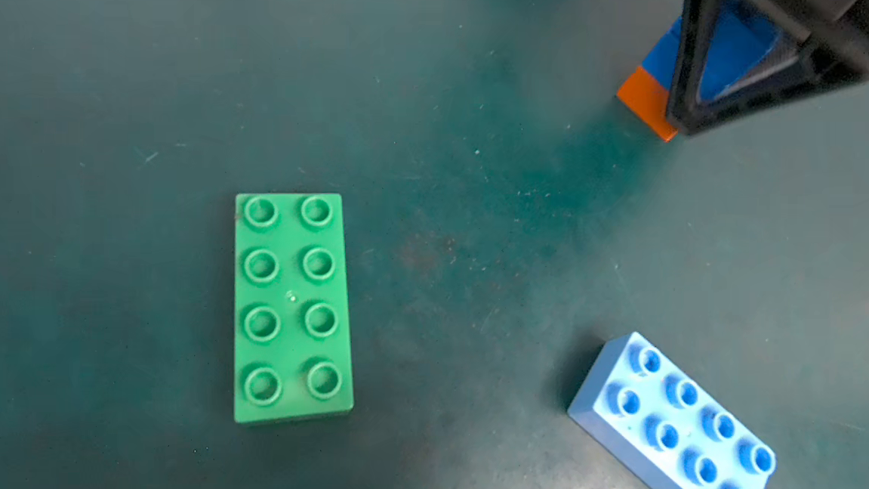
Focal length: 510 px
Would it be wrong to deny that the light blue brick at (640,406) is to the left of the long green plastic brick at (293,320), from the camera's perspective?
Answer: no
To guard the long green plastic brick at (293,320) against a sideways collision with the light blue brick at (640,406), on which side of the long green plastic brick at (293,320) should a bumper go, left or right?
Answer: right
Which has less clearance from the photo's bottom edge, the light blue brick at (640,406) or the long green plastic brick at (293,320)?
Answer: the light blue brick
